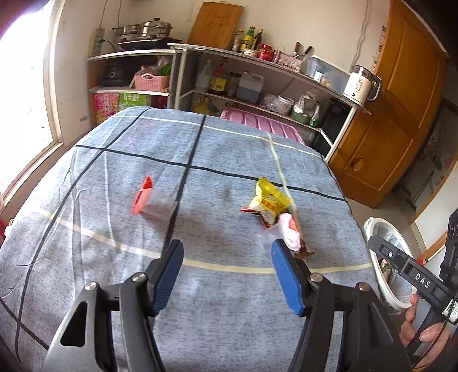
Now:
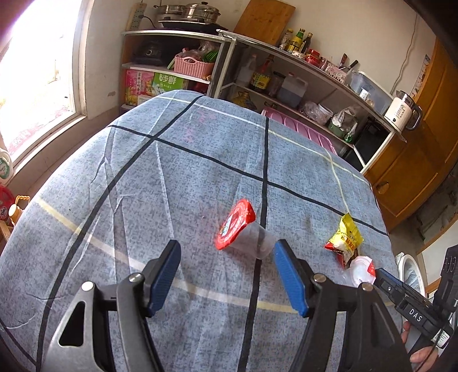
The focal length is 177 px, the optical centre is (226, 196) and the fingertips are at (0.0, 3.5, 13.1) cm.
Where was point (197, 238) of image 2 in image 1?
[124, 211]
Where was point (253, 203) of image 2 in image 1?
[172, 183]
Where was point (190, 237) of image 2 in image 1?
[119, 211]
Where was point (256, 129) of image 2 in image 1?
[190, 127]
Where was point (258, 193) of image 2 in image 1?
[179, 175]
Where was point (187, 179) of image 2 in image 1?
[124, 173]
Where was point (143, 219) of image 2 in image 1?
[91, 203]
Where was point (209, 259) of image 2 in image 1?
[132, 224]
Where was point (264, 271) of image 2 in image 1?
[176, 233]
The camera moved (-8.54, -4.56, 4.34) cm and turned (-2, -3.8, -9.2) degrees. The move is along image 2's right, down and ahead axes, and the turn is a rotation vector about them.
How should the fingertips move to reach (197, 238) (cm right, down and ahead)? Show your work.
In image 1: (124, 211)
Lens distortion: too large to triangulate
Depth by eye ≈ 15.4 cm
Right of the camera ≈ -2.6 cm
Down from the camera ≈ 3.8 cm
From the fingertips = (right, down, depth) - fingertips = (-2.6, 3.8, 15.4) - (0.0, 3.5, 13.1) = (-2.6, 0.3, 2.3) cm
Between the fingers? no
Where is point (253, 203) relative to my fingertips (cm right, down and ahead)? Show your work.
In image 1: (172, 183)
Lens distortion: small
Corrected for the turn = (172, 183) rotated by (2, 3.8, 9.2) degrees = (188, 170)
Shift in x = 188 - 253 = -65 px
Pixels from centre = 188 - 226 = -38 px
Depth = (focal length · move right - pixels from centre · move ahead) / shift = (177 · (-8.54) - (-38) · 4.34) / (-65) = (-1511.58 - (-164.92)) / (-65) = -1346.66 / (-65) = 20.7 cm
Right of the camera = (x - centre x) · depth / focal length = (253 - 226) · 20.7 / 177 = 3.2 cm
Down from the camera = (y - centre y) · depth / focal length = (203 - 196) · 20.7 / 177 = 0.8 cm
From the fingertips = (right, down, depth) - fingertips = (3.2, 0.8, 20.7) - (0.0, 3.5, 13.1) = (3.2, -2.7, 7.6) cm
Between the fingers? no
